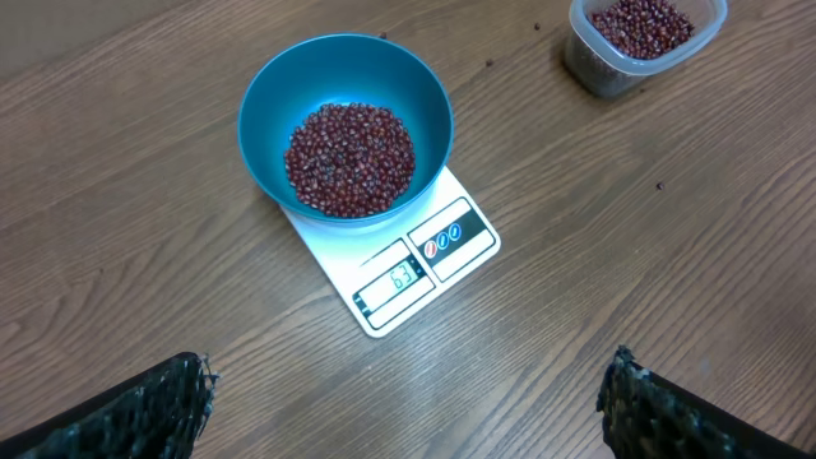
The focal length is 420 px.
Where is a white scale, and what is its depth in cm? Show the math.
Location: (392, 262)
Edges: (328, 276), (462, 187)
Size in the image = sqrt((462 - 328)**2 + (276 - 187)**2) = 161 px
Real size ~ 15.1 cm
Depth = focal length * real size / size in the image = 420 * 15.1 / 161 = 39.4 cm
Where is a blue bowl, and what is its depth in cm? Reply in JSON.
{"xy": [344, 68], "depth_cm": 36.9}
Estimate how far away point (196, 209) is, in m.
0.398
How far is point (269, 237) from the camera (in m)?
0.394
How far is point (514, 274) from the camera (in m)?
0.400
